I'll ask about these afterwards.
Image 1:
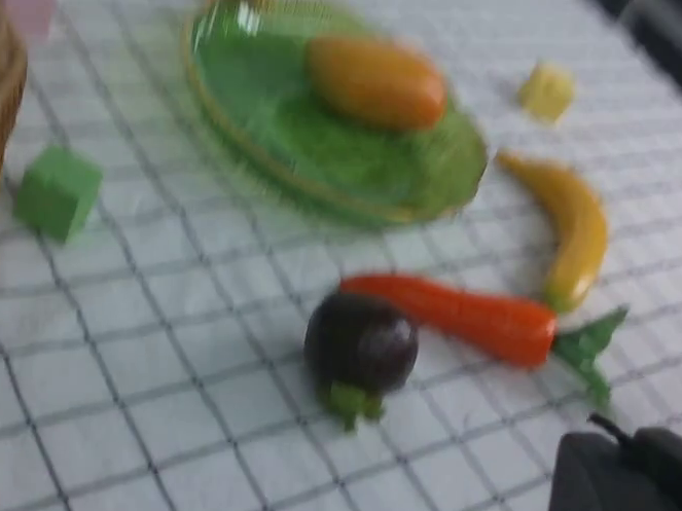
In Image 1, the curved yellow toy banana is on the right.
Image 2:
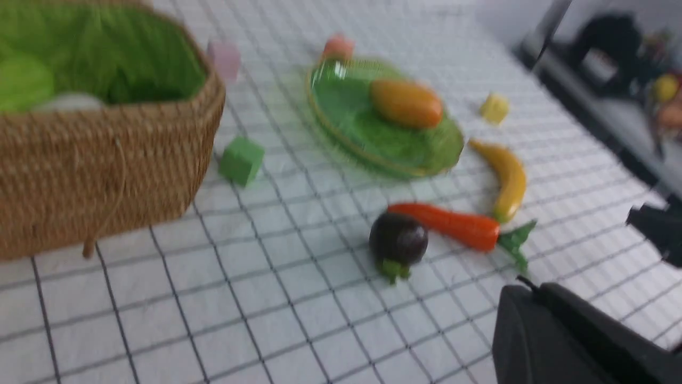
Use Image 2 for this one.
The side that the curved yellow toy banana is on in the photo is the right.
